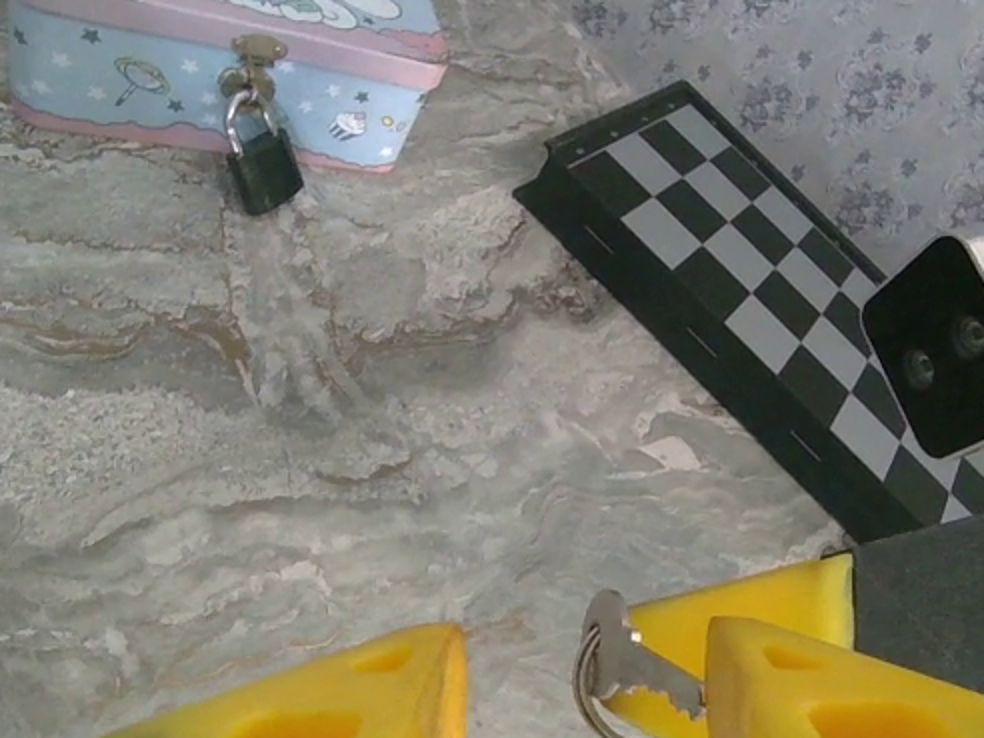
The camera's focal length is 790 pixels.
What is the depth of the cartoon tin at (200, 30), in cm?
31.8
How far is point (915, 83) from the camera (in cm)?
56.1
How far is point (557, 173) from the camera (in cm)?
43.3
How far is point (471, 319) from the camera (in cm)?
38.9
